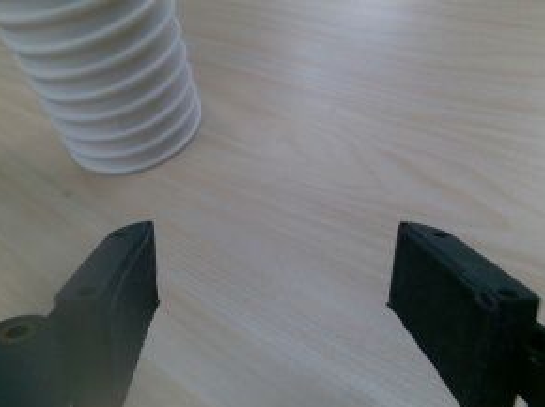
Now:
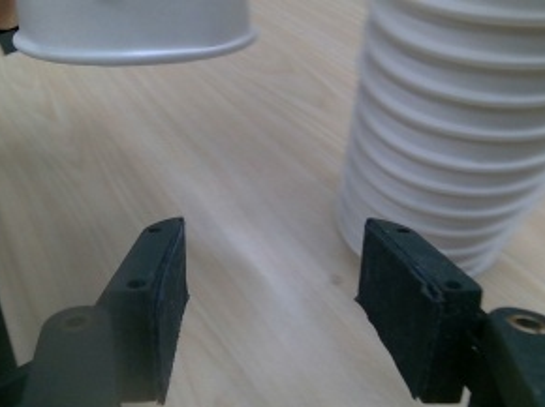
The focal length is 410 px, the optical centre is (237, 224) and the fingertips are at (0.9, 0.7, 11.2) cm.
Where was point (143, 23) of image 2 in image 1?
out of view
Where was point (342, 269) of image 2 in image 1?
[75, 183]
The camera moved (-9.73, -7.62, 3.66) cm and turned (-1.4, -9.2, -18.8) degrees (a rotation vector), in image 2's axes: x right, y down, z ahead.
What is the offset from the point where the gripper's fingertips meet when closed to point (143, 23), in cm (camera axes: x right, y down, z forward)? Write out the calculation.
Match in image 1: out of view, so can't triangulate
Depth by eye ≈ 11.8 cm
Right of the camera = (x − centre x) × depth ÷ focal length = (143 − 237) × 11.8 ÷ 410 = -2.7 cm
Down from the camera = (y − centre y) × depth ÷ focal length = (23 − 224) × 11.8 ÷ 410 = -5.8 cm
Offset = (right, down, depth) − fingertips = (-2.7, -5.8, 11.8) − (0.9, 0.7, 11.2) = (-3.6, -6.5, 0.6) cm
Is that point where the fingertips would close? no
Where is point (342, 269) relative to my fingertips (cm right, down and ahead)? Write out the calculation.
Match in image 1: (75, 183)
Lens distortion: small
Corrected for the turn = (75, 183) rotated by (1.4, 9.2, 18.8) degrees = (168, 137)
Shift in x = 168 − 342 = -174 px
Pixels from centre = 168 − 237 = -69 px
Depth = (focal length × move right − pixels from centre × move ahead) ÷ shift = (410 × (-9.73) − (-69) × 3.66) ÷ (-174) = (-3989.3 − (-252.54)) ÷ (-174) = -3736.76 ÷ (-174) = 21.5 cm
Right of the camera = (x − centre x) × depth ÷ focal length = (342 − 237) × 21.5 ÷ 410 = 5.5 cm
Down from the camera = (y − centre y) × depth ÷ focal length = (269 − 224) × 21.5 ÷ 410 = 2.4 cm
Offset = (right, down, depth) − fingertips = (5.5, 2.4, 21.5) − (0.9, 0.7, 11.2) = (4.6, 1.7, 10.3) cm
Is that point where the fingertips would close? no
